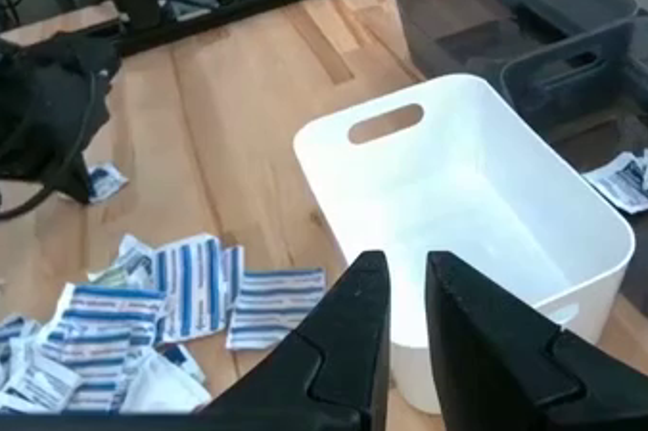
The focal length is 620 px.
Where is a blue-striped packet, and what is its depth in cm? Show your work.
Location: (192, 261)
Edge pixels: (163, 289), (222, 286)
Size in pixels = √((222 − 163)² + (289 − 286)²) = 59 px
True size ≈ 4.2 cm
Depth = focal length × true size ÷ size in pixels = 620 × 4.2 ÷ 59 = 44.1 cm
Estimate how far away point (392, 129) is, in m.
0.521
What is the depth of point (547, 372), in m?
0.064
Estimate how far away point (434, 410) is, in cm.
33.0
